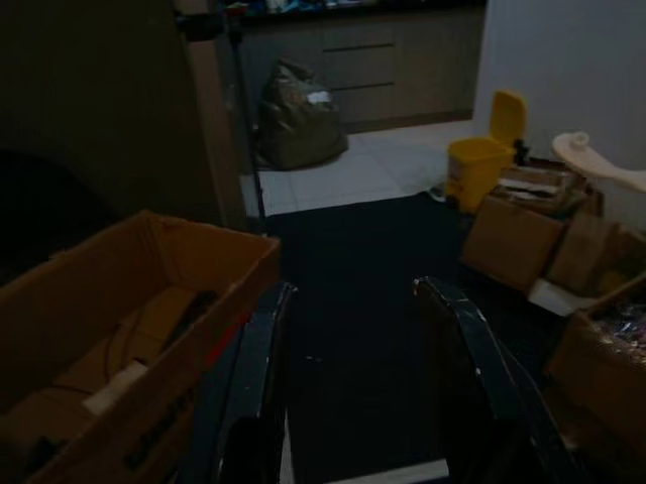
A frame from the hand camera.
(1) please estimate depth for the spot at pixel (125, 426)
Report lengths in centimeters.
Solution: 42.4 cm, roughly.
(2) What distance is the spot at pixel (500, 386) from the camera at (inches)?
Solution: The spot at pixel (500, 386) sits about 2.7 in away.
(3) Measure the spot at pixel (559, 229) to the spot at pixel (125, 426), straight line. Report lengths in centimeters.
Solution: It comes to 110.8 cm.
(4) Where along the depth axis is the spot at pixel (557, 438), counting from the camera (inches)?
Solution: Close to 2.6 in.
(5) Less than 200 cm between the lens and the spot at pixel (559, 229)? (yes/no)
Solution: yes
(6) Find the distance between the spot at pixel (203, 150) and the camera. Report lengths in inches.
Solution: 32.7 in, roughly.
